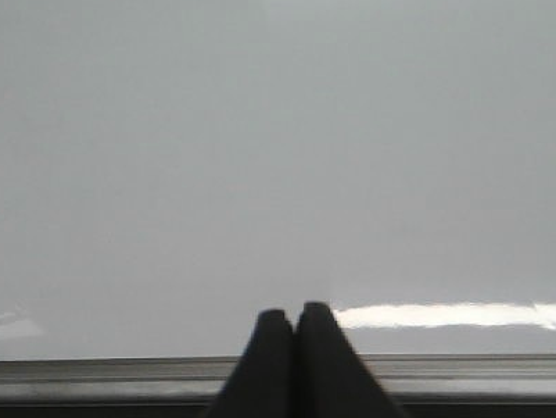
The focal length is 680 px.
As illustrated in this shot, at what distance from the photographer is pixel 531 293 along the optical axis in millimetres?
314

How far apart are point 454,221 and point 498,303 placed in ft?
0.139

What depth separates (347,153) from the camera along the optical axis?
0.339 m

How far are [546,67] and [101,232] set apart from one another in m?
0.240

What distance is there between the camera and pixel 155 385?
33.6 centimetres

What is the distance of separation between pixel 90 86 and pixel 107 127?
0.026 meters

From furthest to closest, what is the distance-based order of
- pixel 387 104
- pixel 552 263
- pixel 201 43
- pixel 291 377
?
pixel 201 43, pixel 387 104, pixel 552 263, pixel 291 377

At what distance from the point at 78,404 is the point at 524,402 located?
211 millimetres

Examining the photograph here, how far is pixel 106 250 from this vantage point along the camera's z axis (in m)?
0.359

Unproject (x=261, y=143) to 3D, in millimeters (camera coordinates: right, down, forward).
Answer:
(-9, -34, 349)

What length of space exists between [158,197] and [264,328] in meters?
0.260

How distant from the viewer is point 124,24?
374 mm

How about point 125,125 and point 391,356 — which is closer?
point 391,356

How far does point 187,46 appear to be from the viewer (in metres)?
0.364

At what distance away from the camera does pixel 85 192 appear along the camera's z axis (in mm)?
367

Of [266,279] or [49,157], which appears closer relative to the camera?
[266,279]

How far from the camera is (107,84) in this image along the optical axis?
1.220 feet

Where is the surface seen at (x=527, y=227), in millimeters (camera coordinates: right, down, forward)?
(117, 8, 317)

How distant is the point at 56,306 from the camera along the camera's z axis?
1.177 feet

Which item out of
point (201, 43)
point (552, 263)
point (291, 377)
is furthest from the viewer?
point (201, 43)

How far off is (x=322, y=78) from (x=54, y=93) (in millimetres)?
150

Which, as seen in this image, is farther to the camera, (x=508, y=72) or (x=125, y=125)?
(x=125, y=125)

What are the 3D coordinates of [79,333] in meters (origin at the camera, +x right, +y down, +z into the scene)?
(-0.100, 0.063, 0.353)
